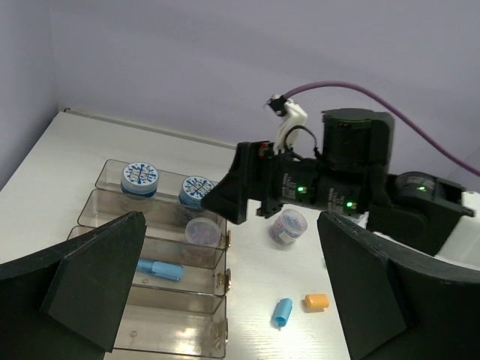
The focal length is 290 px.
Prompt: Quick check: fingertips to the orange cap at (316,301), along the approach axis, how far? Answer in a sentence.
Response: The forward distance from the fingertips along the tool axis to the orange cap at (316,301) is 7.7 cm.

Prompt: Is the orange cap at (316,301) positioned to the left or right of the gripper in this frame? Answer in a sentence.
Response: To grasp the orange cap at (316,301), the jaws have to slide right.

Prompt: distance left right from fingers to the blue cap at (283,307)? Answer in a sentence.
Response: Lining my fingers up with the blue cap at (283,307) takes a sideways move of 7.4 cm to the right.

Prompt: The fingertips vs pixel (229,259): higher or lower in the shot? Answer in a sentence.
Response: In the shot, the fingertips appear higher than pixel (229,259).

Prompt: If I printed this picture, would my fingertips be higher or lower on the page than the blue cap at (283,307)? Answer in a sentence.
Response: In the picture, the fingertips appear higher than the blue cap at (283,307).

